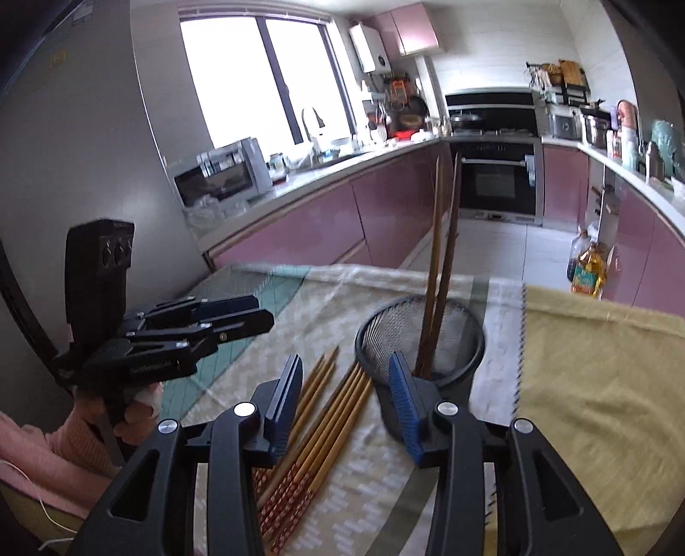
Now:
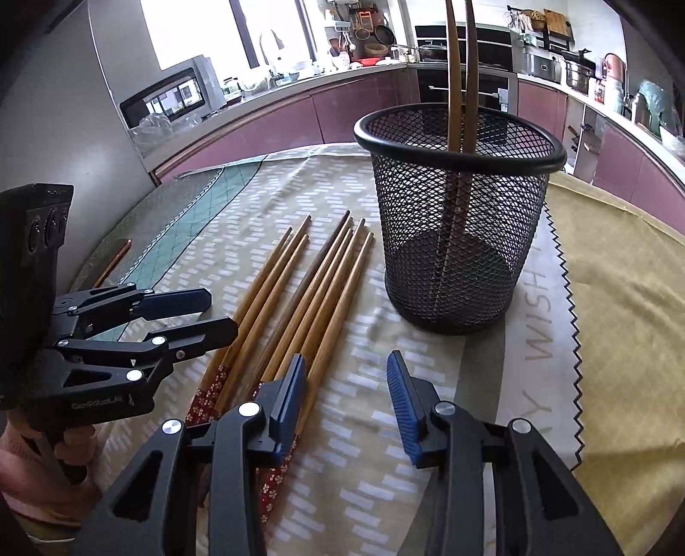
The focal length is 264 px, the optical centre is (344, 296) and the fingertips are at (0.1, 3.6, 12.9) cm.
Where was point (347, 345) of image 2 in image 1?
[350, 446]
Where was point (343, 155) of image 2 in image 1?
[368, 285]
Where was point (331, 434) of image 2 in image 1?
[334, 493]
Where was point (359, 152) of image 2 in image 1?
[381, 282]
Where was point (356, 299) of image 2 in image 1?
[361, 418]
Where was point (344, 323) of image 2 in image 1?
[350, 432]
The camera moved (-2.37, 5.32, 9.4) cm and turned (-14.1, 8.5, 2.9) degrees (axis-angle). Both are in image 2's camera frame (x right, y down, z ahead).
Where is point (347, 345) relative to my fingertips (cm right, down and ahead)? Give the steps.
In image 1: (350, 446)
Lens distortion: too large to triangulate
Depth by eye: about 14.1 cm
Right of the camera = (x - centre x) * depth / focal length = (347 - 344) * 14.1 / 264 = 0.2 cm
Down from the camera = (y - centre y) * depth / focal length = (345 - 296) * 14.1 / 264 = 2.6 cm
From the fingertips = (right, down, depth) - fingertips = (0.2, 2.6, 14.1) - (0.1, 3.6, 12.9) = (0.1, -1.0, 1.2) cm
Between the fingers? maybe
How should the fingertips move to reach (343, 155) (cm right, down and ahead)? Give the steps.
In image 1: (368, 285)
Lens distortion: too large to triangulate
Depth by eye: about 27.9 cm
Right of the camera: about -0.1 cm
Down from the camera: about -16.5 cm
From the fingertips = (right, down, depth) - fingertips = (-0.1, -16.5, 27.9) - (0.1, 3.6, 12.9) = (-0.2, -20.1, 15.0) cm
Between the fingers? no
